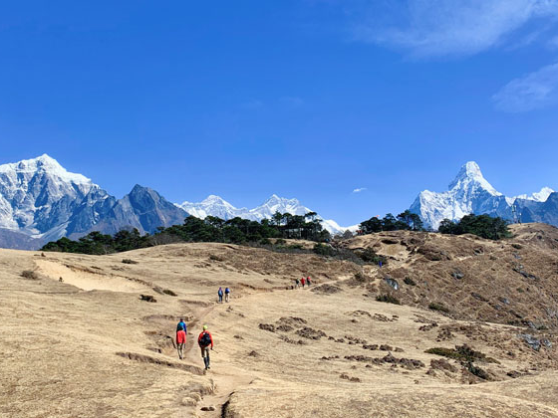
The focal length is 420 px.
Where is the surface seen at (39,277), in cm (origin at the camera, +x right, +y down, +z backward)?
(-2089, 599, -3514)

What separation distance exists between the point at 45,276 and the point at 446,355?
34.7 metres

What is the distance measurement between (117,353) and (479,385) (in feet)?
49.1

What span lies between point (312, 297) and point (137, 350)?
124 feet

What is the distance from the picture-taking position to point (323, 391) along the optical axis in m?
15.2

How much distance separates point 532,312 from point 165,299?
6843 centimetres

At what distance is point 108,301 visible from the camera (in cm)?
3063

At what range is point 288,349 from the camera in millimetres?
28527

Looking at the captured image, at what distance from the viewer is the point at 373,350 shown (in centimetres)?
3169

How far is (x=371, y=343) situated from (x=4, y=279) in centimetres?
2976

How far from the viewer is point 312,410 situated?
1288 centimetres

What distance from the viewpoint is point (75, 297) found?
30307 mm

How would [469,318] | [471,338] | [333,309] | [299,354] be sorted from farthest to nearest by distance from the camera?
[469,318], [333,309], [471,338], [299,354]

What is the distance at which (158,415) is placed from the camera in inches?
478

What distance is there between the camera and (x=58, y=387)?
13.3 m

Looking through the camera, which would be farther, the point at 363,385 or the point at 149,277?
the point at 149,277

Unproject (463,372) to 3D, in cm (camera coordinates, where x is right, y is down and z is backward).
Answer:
(1207, 1079, -2810)

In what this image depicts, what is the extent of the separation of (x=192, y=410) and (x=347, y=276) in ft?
211

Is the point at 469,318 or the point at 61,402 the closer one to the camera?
the point at 61,402

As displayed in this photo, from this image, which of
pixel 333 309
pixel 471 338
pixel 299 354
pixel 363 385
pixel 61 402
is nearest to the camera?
pixel 61 402

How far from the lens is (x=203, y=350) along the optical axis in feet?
64.8

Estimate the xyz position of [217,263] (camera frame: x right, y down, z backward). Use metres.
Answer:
(-9.90, 8.78, -66.34)

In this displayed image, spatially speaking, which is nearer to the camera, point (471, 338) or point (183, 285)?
point (471, 338)
